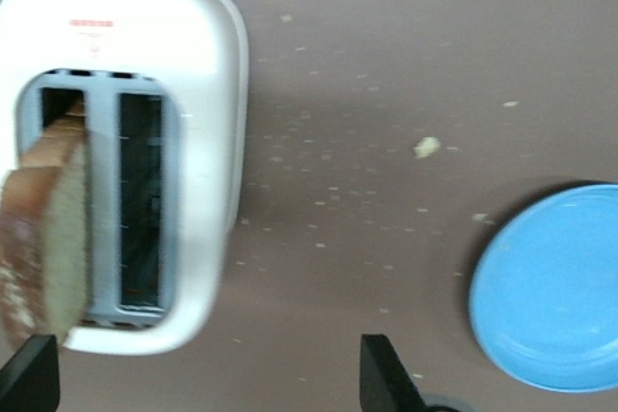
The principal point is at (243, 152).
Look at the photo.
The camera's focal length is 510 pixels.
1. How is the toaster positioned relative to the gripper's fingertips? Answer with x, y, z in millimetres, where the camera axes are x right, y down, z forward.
(-40, -114, 91)
